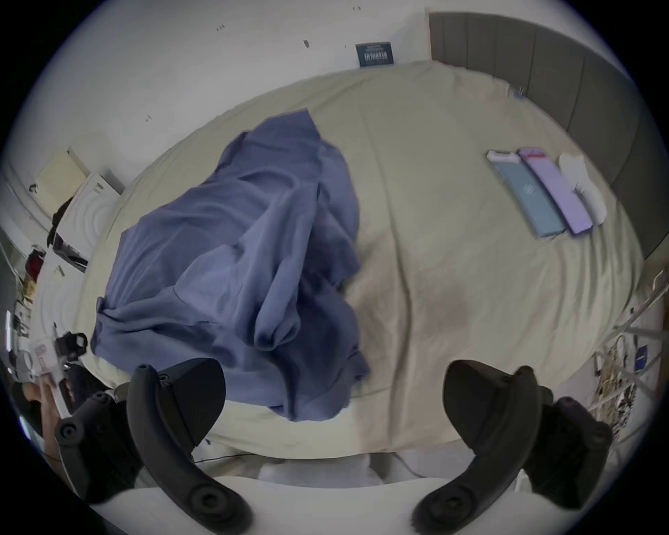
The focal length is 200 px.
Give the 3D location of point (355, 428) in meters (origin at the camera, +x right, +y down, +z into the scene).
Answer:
(0.015, 0.121, 0.117)

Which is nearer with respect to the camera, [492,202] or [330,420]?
[330,420]

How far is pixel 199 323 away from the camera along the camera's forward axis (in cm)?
21.8

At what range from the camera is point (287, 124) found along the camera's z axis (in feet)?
1.182

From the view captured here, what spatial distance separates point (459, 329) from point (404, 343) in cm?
4.6

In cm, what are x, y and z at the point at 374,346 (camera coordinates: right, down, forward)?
(3.0, 5.9, 14.0)

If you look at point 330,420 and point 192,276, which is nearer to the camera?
point 330,420

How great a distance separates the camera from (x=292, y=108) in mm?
375

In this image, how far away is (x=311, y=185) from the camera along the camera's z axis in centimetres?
23.4

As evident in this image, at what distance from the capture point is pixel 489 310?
128mm

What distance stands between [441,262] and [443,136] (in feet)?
0.696

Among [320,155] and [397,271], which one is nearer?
[397,271]

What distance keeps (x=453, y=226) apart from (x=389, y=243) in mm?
67

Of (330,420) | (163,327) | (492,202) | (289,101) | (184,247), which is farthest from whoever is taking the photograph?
(289,101)

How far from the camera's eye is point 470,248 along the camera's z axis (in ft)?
0.502

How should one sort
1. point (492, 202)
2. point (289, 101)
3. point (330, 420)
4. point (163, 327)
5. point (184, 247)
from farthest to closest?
point (289, 101)
point (184, 247)
point (163, 327)
point (492, 202)
point (330, 420)

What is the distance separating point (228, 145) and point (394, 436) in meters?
0.590

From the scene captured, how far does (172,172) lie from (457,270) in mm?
719

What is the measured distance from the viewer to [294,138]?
312mm

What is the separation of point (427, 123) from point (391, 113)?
0.070 meters

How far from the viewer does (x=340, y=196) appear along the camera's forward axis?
0.680 feet

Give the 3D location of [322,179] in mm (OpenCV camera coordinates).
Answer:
(-15, -107, 225)

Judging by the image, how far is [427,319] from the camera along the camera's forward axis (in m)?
0.139
